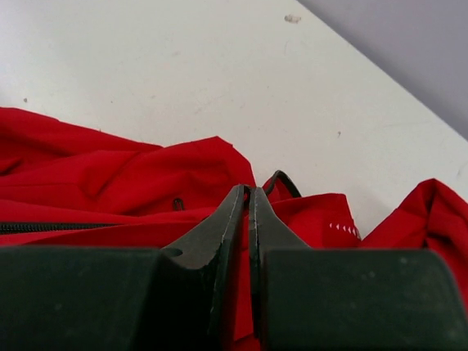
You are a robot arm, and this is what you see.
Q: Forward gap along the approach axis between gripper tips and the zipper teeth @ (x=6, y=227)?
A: 2.5 centimetres.
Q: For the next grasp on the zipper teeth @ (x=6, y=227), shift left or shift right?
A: Left.
